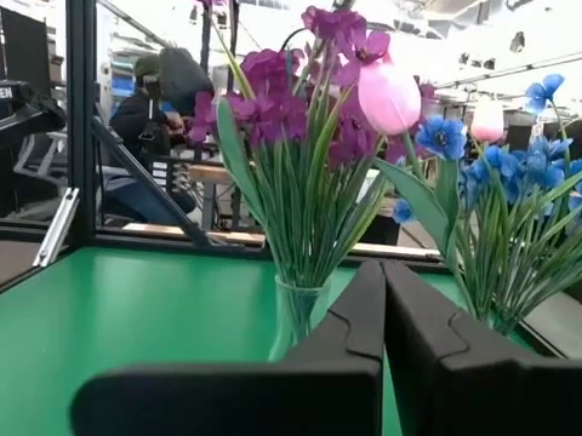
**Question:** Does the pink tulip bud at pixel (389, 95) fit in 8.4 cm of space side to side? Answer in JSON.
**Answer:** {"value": true}

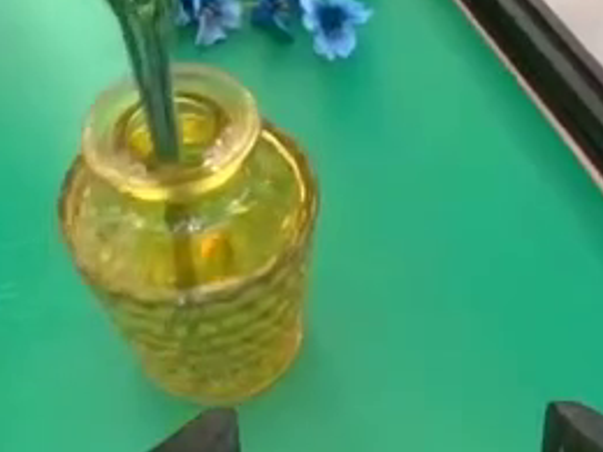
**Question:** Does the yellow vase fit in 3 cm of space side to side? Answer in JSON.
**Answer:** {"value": false}

